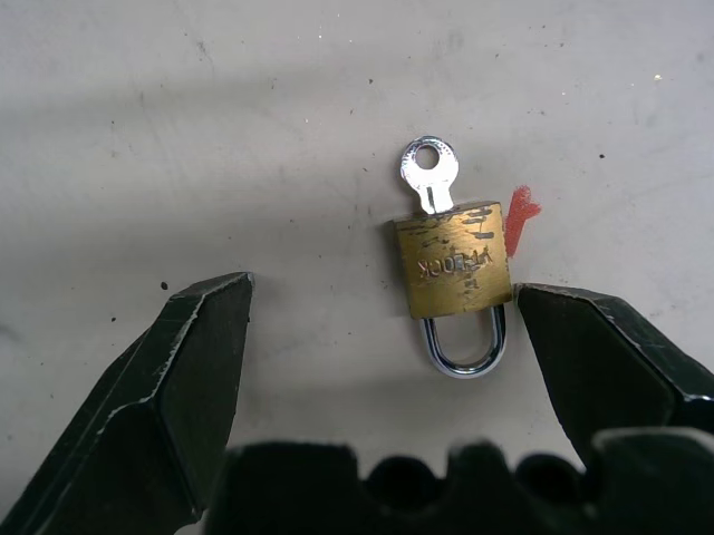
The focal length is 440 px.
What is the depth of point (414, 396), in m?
0.110
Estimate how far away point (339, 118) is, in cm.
10.5
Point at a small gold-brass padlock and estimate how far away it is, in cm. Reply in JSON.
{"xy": [454, 260], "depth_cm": 9.7}
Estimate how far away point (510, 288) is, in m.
0.101
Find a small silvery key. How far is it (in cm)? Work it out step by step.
Pixel: (430, 174)
Edge pixels: (411, 188), (457, 158)
Span in pixels = sqrt((457 - 411)**2 + (188 - 158)**2) = 55 px
True span ~ 1.3 cm
Distance = focal length * true span / span in pixels = 440 * 1.3 / 55 = 10.4 cm
